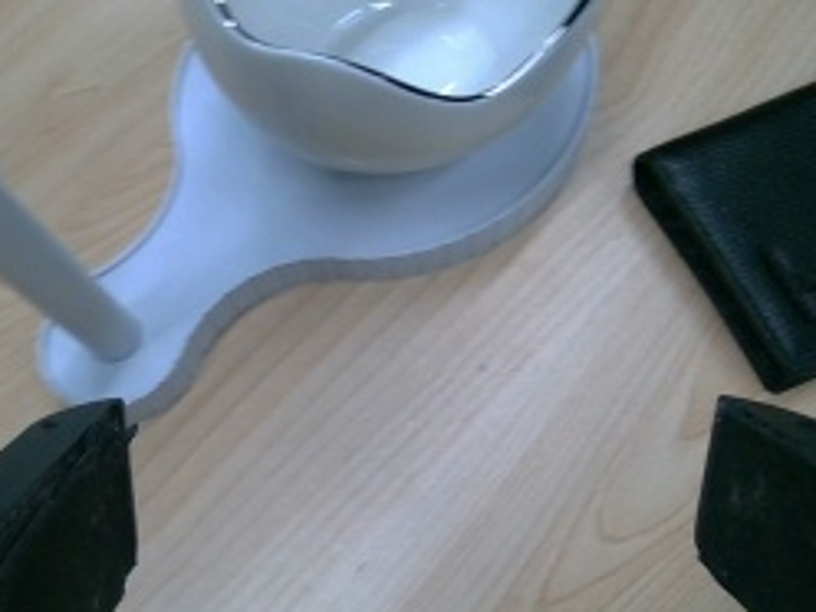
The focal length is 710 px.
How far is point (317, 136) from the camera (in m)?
0.215
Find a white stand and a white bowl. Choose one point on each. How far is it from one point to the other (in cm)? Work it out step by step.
White stand: pixel (274, 222), depth ≈ 26.4 cm
White bowl: pixel (383, 83), depth ≈ 19.0 cm
Difference across the image ≈ 4.0 cm
Depth difference = 26.4 − 19.0 = 7.4 cm
Straight-line distance = √(difference across the image² + depth difference²) = √(4.0² + 7.4²) = 8.4 cm
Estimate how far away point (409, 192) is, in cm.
25.9
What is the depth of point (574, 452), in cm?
23.0
